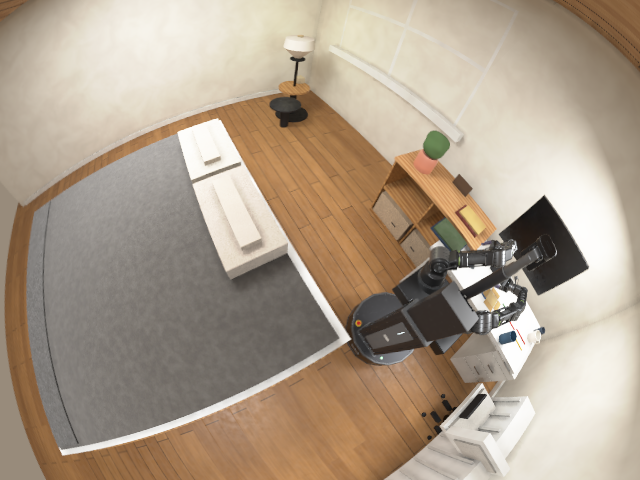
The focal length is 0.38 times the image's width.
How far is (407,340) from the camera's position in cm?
113.2

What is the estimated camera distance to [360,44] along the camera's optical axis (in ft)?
7.838

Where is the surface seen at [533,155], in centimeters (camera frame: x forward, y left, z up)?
(140.0, -181.2, 71.7)

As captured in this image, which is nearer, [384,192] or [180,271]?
[180,271]

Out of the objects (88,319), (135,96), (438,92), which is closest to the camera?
(88,319)

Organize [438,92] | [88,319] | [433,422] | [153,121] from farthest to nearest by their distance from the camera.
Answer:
[153,121] → [438,92] → [433,422] → [88,319]

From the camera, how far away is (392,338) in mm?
1267

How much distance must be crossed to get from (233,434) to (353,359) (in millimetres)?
1167

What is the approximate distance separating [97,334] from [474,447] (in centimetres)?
233.5

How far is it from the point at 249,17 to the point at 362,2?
150.0 centimetres

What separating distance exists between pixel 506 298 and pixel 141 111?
472.8 cm

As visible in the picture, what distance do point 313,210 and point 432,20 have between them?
2.392m

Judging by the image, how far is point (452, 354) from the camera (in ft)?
6.311

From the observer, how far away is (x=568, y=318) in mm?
1424

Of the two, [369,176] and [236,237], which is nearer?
[236,237]

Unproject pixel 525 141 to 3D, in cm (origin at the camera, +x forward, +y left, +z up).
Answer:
(141.4, -174.8, 83.8)

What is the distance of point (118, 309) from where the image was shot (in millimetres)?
1025

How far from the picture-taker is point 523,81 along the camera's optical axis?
115.9 centimetres

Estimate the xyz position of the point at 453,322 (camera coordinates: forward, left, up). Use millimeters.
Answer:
(813, -523, -323)

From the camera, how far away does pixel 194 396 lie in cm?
91.5

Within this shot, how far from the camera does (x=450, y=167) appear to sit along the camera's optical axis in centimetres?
226.5

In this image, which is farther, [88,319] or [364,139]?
[364,139]

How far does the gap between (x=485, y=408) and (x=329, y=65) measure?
14.845 feet
